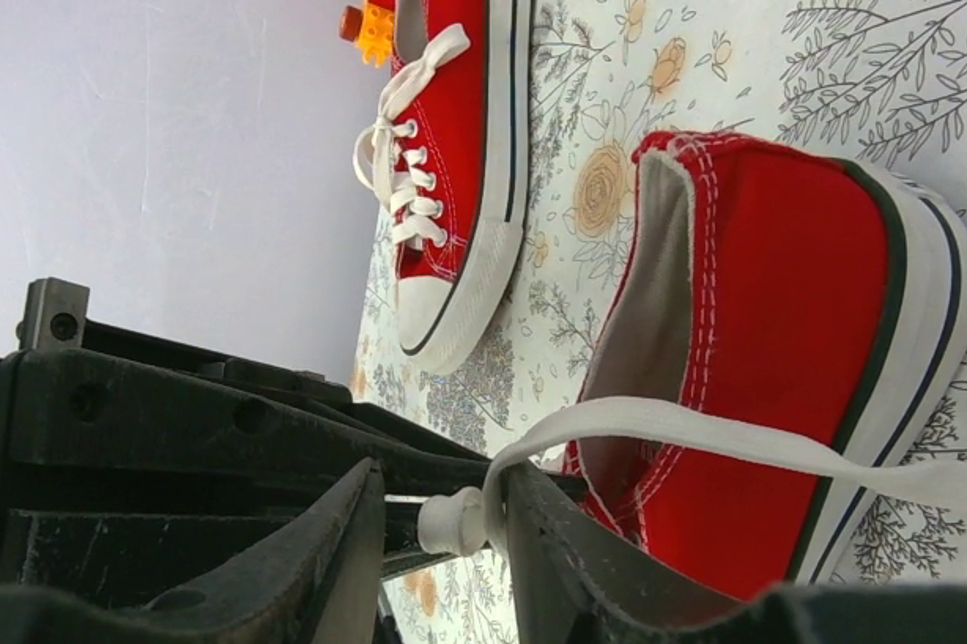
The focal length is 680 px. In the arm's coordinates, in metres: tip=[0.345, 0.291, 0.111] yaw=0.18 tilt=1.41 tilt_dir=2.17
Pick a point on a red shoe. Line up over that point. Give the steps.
Red shoe: pixel (796, 314)
Going straight down, the gripper lands at: (443, 469)
Offset right in the picture ≈ 0.043 m
Offset up in the picture ≈ 0.029 m
Picture right, in the arm's axes = (cos(yaw), sin(yaw)) = (cos(0.18), sin(0.18)) = (0.984, 0.179)
Picture up, in the arm's axes = (-sin(yaw), cos(yaw)) = (-0.179, 0.984)
Move = offset right × picture right + offset up × picture up = 0.043 × (0.984, 0.179) + 0.029 × (-0.179, 0.984) = (0.037, 0.036) m
Goal = tip + move = (0.345, 0.291) + (0.037, 0.036) = (0.382, 0.327) m
Length of the move = √(0.037² + 0.036²) = 0.052 m
Lined up already (within 0.02 m)? 0.052 ≥ 0.02, so no
